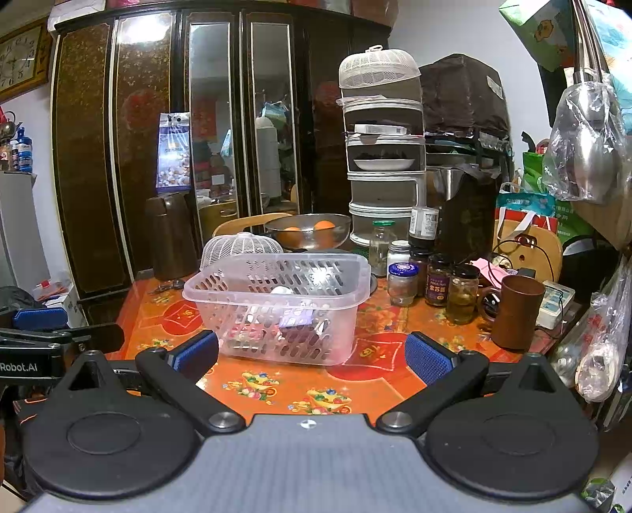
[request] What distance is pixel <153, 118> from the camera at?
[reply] Roughly 1080 mm.
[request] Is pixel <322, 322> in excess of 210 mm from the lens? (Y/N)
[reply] Y.
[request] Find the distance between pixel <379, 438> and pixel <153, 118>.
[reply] About 1439 mm.
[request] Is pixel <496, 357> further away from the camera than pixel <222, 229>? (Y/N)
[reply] N.
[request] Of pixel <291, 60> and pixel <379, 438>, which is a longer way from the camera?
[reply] Pixel <291, 60>, it's more distant.
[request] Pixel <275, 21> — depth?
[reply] It's roughly 1157 mm from the lens.
